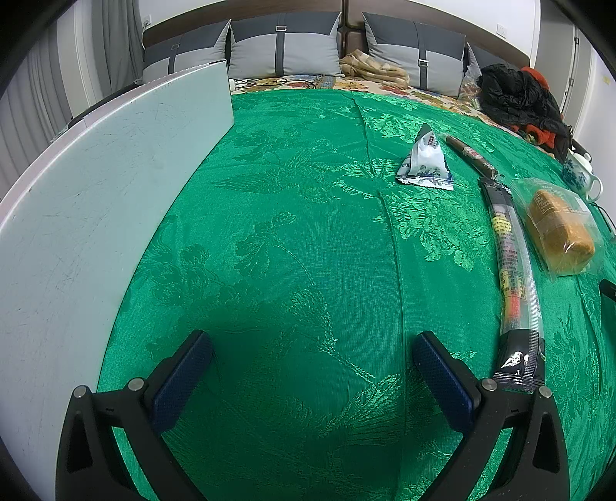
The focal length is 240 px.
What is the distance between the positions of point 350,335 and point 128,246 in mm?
152

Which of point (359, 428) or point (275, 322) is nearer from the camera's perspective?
point (359, 428)

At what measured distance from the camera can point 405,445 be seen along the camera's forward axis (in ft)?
0.26

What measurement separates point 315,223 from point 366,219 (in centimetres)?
3.6

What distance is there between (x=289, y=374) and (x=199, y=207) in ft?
0.47

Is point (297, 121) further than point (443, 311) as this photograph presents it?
Yes

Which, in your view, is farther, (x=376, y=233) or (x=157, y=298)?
(x=376, y=233)

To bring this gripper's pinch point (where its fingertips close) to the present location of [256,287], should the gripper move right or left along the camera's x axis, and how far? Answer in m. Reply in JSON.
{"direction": "left", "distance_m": 0.030}

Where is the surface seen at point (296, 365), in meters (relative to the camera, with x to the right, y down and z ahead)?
(-0.007, 0.047, 0.106)

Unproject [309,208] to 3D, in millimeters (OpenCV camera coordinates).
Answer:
(-1, -41, 169)

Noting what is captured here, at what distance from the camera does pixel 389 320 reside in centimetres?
11.9

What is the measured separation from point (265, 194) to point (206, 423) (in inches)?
6.37

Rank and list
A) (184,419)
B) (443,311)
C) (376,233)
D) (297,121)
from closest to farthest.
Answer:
(184,419) < (443,311) < (376,233) < (297,121)

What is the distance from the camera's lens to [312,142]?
0.23 m

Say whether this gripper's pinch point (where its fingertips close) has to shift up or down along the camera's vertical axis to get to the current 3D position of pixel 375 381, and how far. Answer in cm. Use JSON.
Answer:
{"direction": "down", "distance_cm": 2.0}

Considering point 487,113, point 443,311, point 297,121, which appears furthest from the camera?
point 487,113

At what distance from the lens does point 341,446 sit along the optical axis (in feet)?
0.27

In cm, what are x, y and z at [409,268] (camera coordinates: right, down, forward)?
(6.0, 0.2, 13.8)

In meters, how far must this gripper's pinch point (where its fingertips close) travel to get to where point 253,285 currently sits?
0.04

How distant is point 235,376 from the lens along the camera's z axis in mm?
101

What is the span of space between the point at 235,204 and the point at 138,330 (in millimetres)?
115

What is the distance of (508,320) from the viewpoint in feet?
0.34

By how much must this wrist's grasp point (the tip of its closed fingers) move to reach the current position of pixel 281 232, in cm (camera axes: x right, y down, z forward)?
(-1.9, -5.7, 2.5)

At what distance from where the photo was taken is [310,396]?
0.318 feet

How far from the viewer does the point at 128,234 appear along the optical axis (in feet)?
0.41

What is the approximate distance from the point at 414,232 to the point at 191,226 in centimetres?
16.2

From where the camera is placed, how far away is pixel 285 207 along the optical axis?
0.556ft
